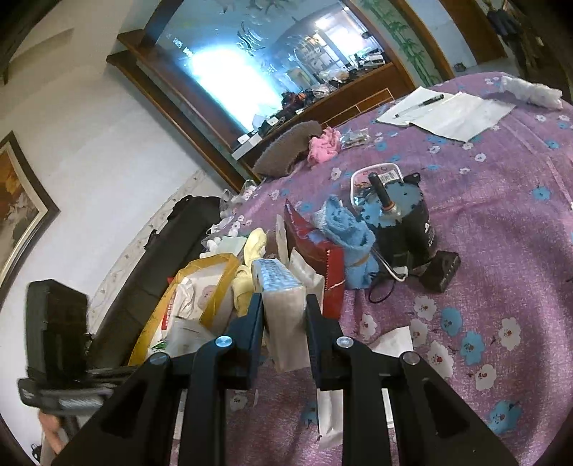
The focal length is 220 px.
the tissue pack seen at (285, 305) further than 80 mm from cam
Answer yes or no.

Yes.

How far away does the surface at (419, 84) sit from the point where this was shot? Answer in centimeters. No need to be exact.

~78 cm.

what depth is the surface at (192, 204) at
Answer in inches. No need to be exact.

~59 in.

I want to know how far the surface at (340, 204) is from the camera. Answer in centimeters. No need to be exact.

~17 cm.

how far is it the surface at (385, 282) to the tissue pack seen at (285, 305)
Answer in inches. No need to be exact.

~4 in.

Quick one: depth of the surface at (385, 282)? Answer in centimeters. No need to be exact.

~18 cm.

